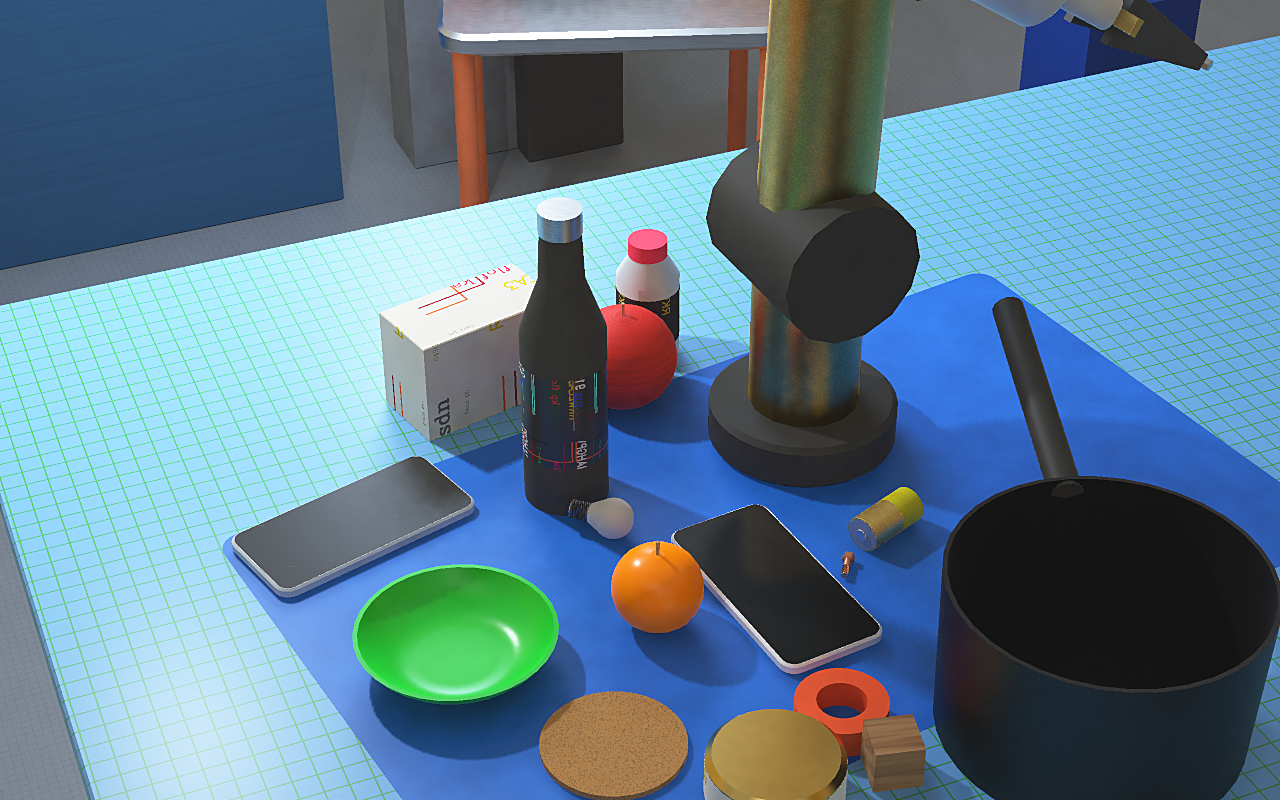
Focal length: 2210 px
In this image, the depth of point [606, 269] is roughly 1.82 m.
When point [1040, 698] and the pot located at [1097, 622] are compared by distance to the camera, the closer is point [1040, 698].
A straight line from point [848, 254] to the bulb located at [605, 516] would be 0.24 m long.
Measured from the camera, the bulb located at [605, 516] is 1.51 m away.
